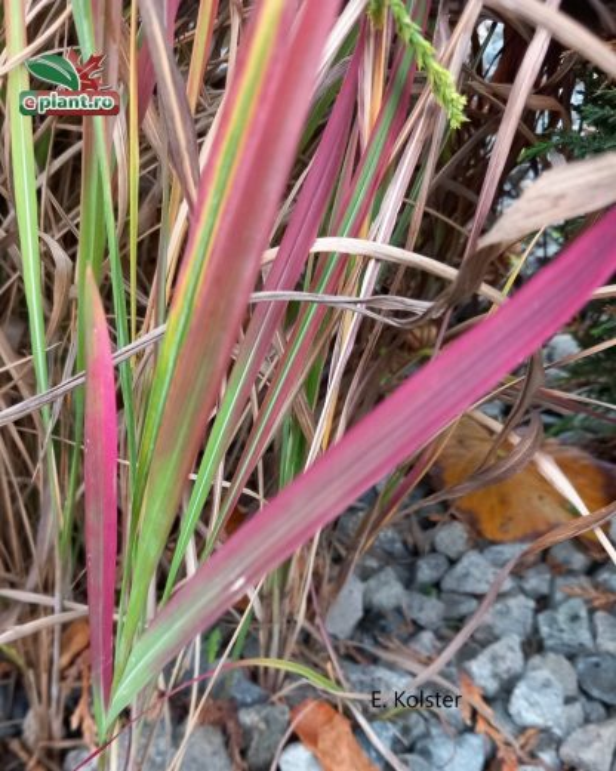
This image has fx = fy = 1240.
Prompt: Which sits in front relative to the camera, the pink grass blade at (274, 310) or the small pebble at (473, 576)?
A) the small pebble B) the pink grass blade
Response: B)

Prompt: Please report the distance between the lens and pixel (579, 619).
A) 0.629 metres B) 0.423 metres
Response: A)

Prompt: If I'm looking through this camera, how far away is pixel (517, 628)?
A) 0.311 metres B) 2.548 metres C) 0.627 metres D) 1.264 metres
Response: C)

Prompt: distance the small pebble at (473, 576) and the pink grass blade at (274, 310)
A) 0.743 metres B) 0.165 metres C) 0.273 metres D) 0.450 metres
Response: C)

